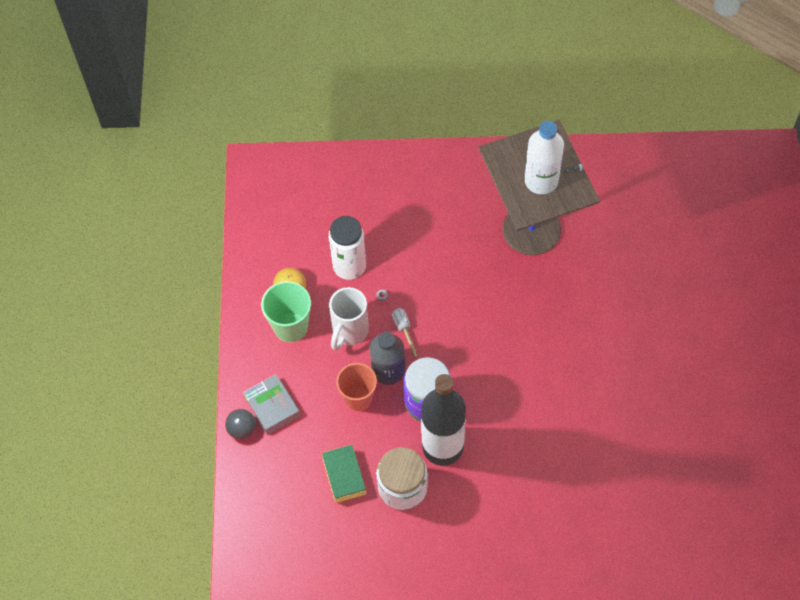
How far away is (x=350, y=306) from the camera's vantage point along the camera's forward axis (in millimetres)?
2790

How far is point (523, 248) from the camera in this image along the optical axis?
286.7 centimetres

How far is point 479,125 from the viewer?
12.550 feet

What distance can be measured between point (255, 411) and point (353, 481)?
8.87 inches

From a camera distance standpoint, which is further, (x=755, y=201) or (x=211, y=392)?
(x=211, y=392)

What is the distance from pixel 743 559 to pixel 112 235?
182.4 centimetres

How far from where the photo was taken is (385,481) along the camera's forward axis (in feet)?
8.445

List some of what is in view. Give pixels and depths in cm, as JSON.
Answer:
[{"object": "jar", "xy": [347, 247], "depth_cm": 273.5}, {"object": "bottle", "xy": [443, 423], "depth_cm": 251.0}]

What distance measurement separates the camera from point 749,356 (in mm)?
2768

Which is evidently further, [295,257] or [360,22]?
[360,22]

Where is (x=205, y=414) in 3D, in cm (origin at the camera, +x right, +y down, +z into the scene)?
(-45.6, 26.8, 349.4)

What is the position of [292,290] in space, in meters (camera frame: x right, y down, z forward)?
(-0.199, -0.018, 2.755)

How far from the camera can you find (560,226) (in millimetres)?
2888

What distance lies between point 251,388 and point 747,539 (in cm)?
92.6

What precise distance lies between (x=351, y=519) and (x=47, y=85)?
1.787 metres

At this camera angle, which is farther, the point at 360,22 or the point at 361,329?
the point at 360,22

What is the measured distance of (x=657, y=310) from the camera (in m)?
2.813

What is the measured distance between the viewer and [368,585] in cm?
259.4
